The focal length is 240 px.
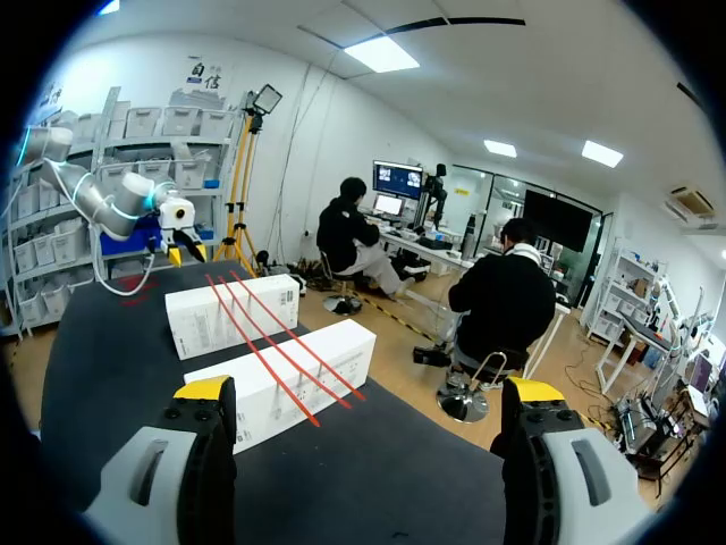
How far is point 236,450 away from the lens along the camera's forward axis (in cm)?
21.1

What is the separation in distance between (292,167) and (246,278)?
7.418 feet

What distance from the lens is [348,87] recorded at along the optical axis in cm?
252.3

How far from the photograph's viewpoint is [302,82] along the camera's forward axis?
2.03 meters

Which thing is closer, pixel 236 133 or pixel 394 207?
pixel 236 133

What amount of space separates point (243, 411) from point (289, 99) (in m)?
2.93

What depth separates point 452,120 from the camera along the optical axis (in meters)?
3.18

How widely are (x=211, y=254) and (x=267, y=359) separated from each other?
235.5cm

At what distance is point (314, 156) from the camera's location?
265.6cm

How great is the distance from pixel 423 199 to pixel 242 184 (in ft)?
7.42

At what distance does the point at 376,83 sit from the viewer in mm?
2443

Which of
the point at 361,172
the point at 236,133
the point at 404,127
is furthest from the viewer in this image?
the point at 404,127

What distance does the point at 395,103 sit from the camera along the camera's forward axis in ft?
10.16

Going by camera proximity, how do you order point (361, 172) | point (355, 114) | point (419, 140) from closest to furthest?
1. point (355, 114)
2. point (361, 172)
3. point (419, 140)

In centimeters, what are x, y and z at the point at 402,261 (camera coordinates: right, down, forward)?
(44.1, -21.6, 320.1)

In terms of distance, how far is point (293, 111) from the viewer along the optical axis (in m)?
2.15

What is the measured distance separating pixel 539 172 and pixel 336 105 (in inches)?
170.21

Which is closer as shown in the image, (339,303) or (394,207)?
(339,303)

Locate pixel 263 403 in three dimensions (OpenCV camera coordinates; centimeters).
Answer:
(-12.1, 14.4, 22.9)

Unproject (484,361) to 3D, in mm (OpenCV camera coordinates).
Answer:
(529, 383, 958)

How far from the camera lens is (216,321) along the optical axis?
36.3 cm

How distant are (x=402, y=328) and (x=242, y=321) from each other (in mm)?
1843

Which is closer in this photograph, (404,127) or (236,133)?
(236,133)
